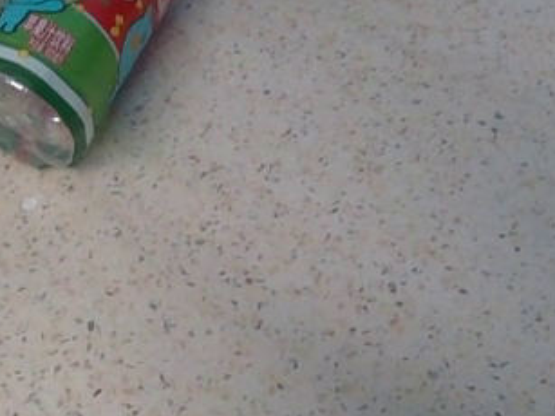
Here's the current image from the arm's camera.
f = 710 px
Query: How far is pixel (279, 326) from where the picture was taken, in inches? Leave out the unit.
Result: 11.0
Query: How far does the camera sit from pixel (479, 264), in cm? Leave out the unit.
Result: 29.1
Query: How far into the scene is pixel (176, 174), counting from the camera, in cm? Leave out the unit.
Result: 32.6
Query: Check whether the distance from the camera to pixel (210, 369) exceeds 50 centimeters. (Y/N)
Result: N
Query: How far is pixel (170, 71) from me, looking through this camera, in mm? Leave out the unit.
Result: 363
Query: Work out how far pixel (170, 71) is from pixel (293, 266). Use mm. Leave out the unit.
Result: 129
